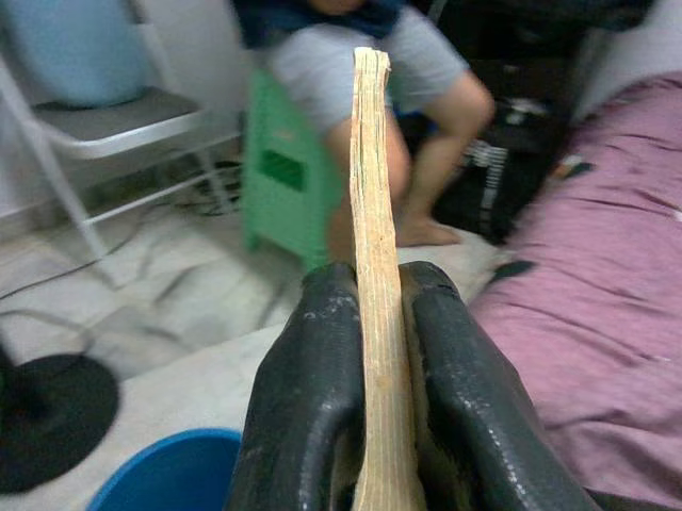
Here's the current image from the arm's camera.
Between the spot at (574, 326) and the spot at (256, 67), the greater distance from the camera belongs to the spot at (256, 67).
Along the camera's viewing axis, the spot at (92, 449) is 83.2 centimetres out.
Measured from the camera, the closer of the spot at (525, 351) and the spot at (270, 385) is the spot at (270, 385).
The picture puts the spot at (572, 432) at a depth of 41.7 centimetres.
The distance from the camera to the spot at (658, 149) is 103.0 centimetres.
